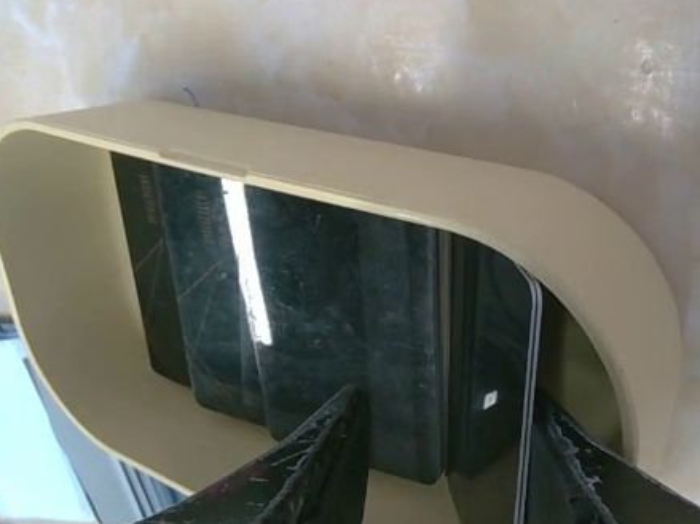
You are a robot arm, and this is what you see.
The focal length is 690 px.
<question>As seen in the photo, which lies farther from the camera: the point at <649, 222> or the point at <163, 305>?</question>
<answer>point at <163, 305></answer>
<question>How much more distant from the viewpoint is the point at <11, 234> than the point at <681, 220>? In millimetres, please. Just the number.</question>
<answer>85</answer>
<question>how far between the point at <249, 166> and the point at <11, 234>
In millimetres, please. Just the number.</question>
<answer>108</answer>
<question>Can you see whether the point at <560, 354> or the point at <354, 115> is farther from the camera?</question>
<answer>point at <354, 115></answer>
